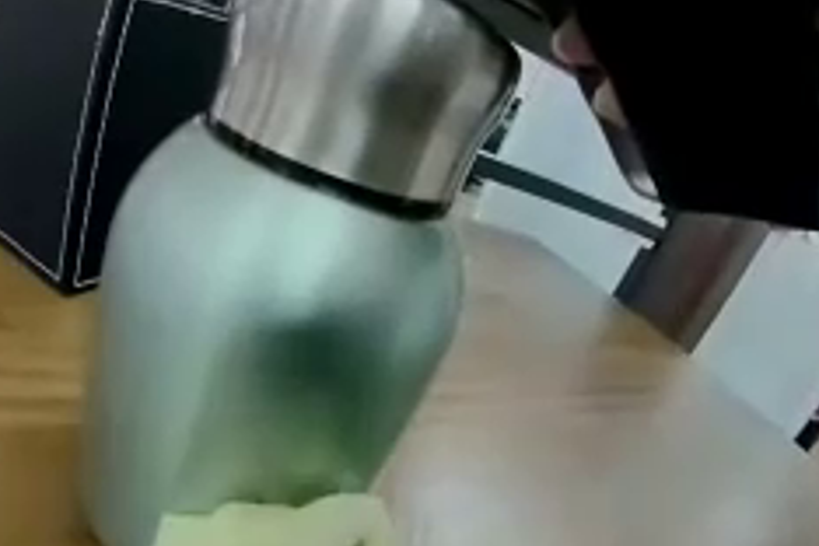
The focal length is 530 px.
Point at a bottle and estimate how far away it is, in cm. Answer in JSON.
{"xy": [281, 278], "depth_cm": 8.0}
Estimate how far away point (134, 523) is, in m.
0.10
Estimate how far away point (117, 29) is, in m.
0.15
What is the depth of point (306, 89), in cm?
7.6
